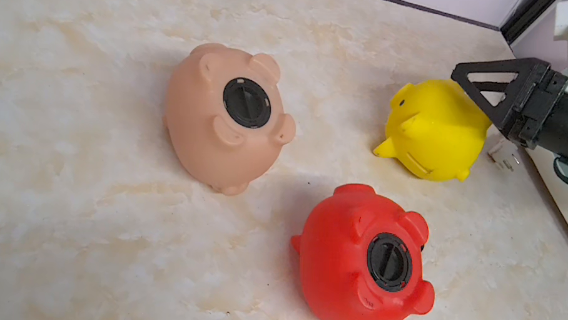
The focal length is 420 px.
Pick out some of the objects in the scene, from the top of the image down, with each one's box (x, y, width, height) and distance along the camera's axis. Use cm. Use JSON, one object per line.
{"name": "pink piggy bank", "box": [165, 44, 131, 151], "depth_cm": 32.9}
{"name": "yellow piggy bank", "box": [374, 80, 116, 101], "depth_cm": 44.9}

